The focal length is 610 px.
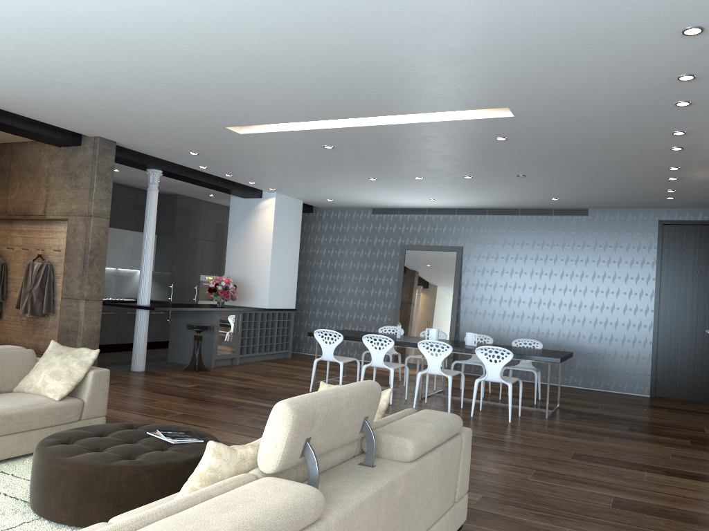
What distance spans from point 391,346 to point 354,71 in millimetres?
3806

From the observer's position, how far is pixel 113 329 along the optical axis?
10.6m

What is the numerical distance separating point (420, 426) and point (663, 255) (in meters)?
8.27

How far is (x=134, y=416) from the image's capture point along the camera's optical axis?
5.89m

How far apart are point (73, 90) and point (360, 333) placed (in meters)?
5.03

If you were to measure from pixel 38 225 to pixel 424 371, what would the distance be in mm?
5265

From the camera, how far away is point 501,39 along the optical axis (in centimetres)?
389

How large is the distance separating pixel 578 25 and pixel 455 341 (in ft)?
18.3

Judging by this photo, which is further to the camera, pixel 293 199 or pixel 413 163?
pixel 293 199

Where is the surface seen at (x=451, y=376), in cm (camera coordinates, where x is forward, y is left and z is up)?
(720, -113, -130)

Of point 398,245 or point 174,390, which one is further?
point 398,245

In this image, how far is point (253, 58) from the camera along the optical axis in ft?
14.8

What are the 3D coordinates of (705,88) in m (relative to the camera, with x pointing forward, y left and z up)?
(4.48, -2.56, 1.29)

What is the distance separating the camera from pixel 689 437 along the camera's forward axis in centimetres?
671

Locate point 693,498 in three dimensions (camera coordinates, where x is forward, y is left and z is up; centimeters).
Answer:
(448, -247, -171)

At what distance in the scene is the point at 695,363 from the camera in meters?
9.52

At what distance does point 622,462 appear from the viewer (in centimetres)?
539

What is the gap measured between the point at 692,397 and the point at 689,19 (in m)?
7.73

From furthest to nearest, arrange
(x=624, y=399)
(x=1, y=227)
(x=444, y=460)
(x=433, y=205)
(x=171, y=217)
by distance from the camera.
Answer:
(x=171, y=217) → (x=433, y=205) → (x=624, y=399) → (x=1, y=227) → (x=444, y=460)

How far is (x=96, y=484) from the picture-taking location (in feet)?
10.3

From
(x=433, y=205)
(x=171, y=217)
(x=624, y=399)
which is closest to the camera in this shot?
(x=624, y=399)

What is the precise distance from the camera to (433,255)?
11.4 meters

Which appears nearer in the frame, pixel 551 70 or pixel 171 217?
pixel 551 70
